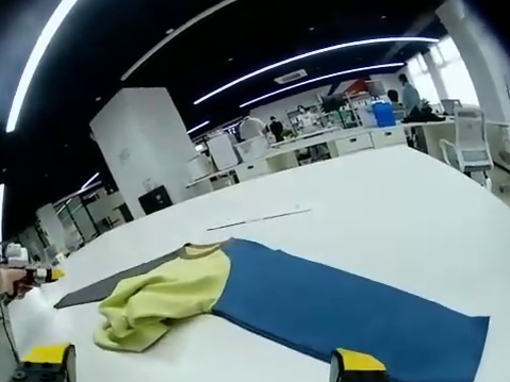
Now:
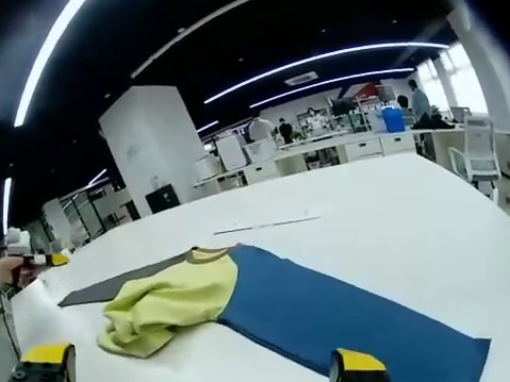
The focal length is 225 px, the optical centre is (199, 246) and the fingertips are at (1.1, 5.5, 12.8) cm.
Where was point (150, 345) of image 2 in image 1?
[146, 339]
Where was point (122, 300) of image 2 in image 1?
[117, 297]
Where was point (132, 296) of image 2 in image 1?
[126, 292]
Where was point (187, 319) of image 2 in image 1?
[182, 312]
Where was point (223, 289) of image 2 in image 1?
[215, 282]
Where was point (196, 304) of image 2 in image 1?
[189, 297]
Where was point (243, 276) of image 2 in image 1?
[236, 268]
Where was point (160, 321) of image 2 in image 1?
[155, 314]
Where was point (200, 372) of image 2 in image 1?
[196, 365]
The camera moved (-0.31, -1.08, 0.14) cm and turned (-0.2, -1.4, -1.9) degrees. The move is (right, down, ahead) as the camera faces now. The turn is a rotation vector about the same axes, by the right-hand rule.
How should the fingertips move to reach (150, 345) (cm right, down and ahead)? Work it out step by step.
In image 1: (146, 339)
Lens distortion: small
Corrected for the turn = (146, 339) rotated by (0.2, 1.4, 1.9) degrees = (149, 336)
Parallax in y = 336 - 345 = -9 px, too small to triangulate
Depth ~ 25.7 cm
Right of the camera ~ -6.1 cm
Down from the camera ~ 12.4 cm
Offset = (right, down, depth) - fingertips = (-6.1, 12.4, 25.7) - (1.1, 5.5, 12.8) = (-7.2, 6.9, 12.9) cm
Would closing now pinch that exact spot? no
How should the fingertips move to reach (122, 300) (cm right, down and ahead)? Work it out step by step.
In image 1: (117, 297)
Lens distortion: small
Corrected for the turn = (117, 297) rotated by (0.2, 1.4, 1.9) degrees = (122, 293)
Parallax in y = 293 - 300 = -7 px, too small to triangulate
Depth ~ 33.8 cm
Right of the camera ~ -12.3 cm
Down from the camera ~ 8.7 cm
Offset = (right, down, depth) - fingertips = (-12.3, 8.7, 33.8) - (1.1, 5.5, 12.8) = (-13.4, 3.2, 21.0) cm
Would closing now pinch that exact spot? no
